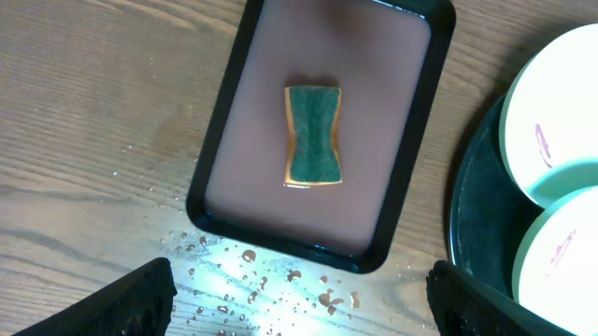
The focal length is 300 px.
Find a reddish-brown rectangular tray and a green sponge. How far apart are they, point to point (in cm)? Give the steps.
Reddish-brown rectangular tray: at (392, 187), depth ≈ 31.2 cm
Green sponge: at (313, 135), depth ≈ 28.1 cm
Offset in the image plane ≈ 9.6 cm
Depth offset = 31.2 − 28.1 = 3.1 cm
Straight-line distance = √(offset in the image plane² + depth offset²) = √(9.6² + 3.1²) = 10.1 cm
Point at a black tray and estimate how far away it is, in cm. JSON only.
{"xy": [476, 215], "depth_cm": 31.9}
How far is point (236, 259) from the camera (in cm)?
30.7
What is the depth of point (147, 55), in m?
0.297
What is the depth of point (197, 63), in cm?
30.1
